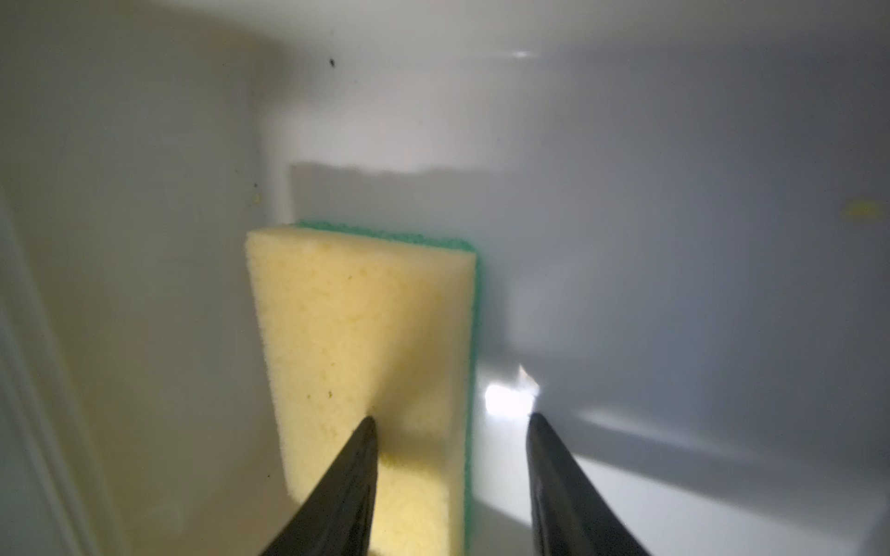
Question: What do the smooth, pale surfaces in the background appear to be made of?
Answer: They appear to be made of a smooth, glossy material such as plastic.

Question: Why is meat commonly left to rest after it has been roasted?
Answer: Resting allows the juices to redistribute, so that the meat remains moist when it is carved.

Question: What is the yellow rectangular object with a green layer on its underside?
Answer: It is a cleaning sponge with a green scouring layer.

Question: Is the yellow sponge near (360, 337) left or right of the gripper, and by how much, in mm?
Answer: 24 millimetres left

Question: How much higher or lower than the tool line is the yellow sponge near (360, 337), as seen by the wrist camera, in mm?
Answer: 33 millimetres up

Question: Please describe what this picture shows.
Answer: The picture shows a yellow sponge with a green backing resting against a glossy, pale surface, with two dark gripper fingers visible at the lower edge.

